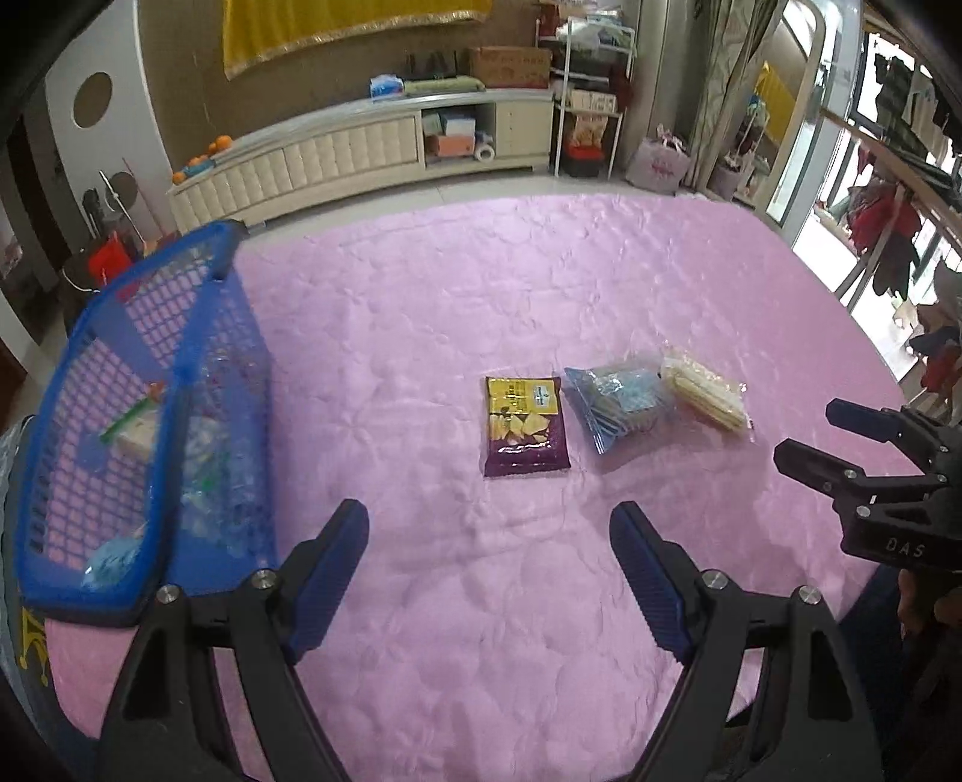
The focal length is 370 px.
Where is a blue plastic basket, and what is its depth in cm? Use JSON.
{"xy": [175, 321], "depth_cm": 22.0}
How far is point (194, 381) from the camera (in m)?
0.114
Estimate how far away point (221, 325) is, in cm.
15.1
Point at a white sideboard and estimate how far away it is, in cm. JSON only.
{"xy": [355, 148], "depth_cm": 110.0}
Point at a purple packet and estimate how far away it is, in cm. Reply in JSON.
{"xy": [526, 421], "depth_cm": 22.9}
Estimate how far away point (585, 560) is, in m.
0.192
